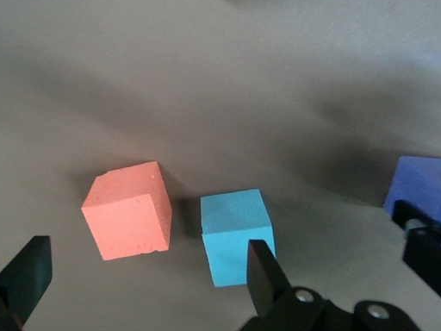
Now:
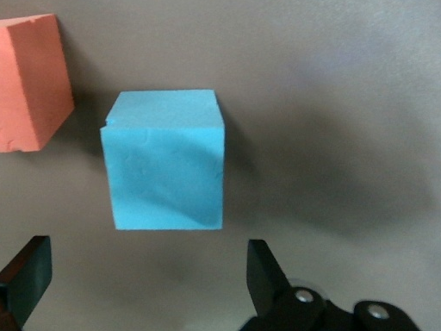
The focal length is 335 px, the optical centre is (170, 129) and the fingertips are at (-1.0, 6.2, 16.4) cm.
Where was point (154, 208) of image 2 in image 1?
[236, 273]
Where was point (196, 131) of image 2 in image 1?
[256, 230]
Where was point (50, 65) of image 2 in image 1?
[161, 194]
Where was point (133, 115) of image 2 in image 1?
[216, 220]
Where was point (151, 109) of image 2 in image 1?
[225, 212]
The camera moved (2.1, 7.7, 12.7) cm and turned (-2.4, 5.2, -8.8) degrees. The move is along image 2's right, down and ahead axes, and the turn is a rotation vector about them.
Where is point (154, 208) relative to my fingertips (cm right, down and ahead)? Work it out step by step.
In image 1: (236, 273)
Lens distortion: small
Corrected for the turn = (236, 273) rotated by (2.4, -5.2, 8.8) degrees = (183, 261)
Parallax in y = 261 - 208 = 53 px
Pixels from centre = 261 - 129 = 132 px
Depth = (focal length * move down - pixels from centre * move ahead) / parallax = (335 * 7.7 - 132 * 12.7) / 53 = (2579.5 - 1676.4) / 53 = 903.1 / 53 = 17.0 cm
Right of the camera = (x - centre x) * depth / focal length = (154 - 170) * 17.0 / 335 = -0.8 cm
Down from the camera = (y - centre y) * depth / focal length = (208 - 129) * 17.0 / 335 = 4.0 cm
Offset = (right, down, depth) - fingertips = (-0.8, 4.0, 17.0) - (-1.0, 6.2, 16.4) = (0.2, -2.2, 0.6) cm
Between the fingers? no
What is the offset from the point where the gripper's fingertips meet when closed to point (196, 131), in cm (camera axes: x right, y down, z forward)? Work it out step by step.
In image 1: (256, 230)
Lens distortion: small
Corrected for the turn = (256, 230) rotated by (2.4, -5.2, 8.8) degrees = (209, 223)
Parallax in y = 223 - 131 = 92 px
Pixels from centre = 223 - 129 = 94 px
Depth = (focal length * move down - pixels from centre * move ahead) / parallax = (335 * 7.7 - 94 * 12.7) / 92 = (2579.5 - 1193.8) / 92 = 1385.7 / 92 = 15.1 cm
Right of the camera = (x - centre x) * depth / focal length = (196 - 170) * 15.1 / 335 = 1.2 cm
Down from the camera = (y - centre y) * depth / focal length = (131 - 129) * 15.1 / 335 = 0.1 cm
Offset = (right, down, depth) - fingertips = (1.2, 0.1, 15.1) - (-1.0, 6.2, 16.4) = (2.2, -6.1, -1.3) cm
Between the fingers? no
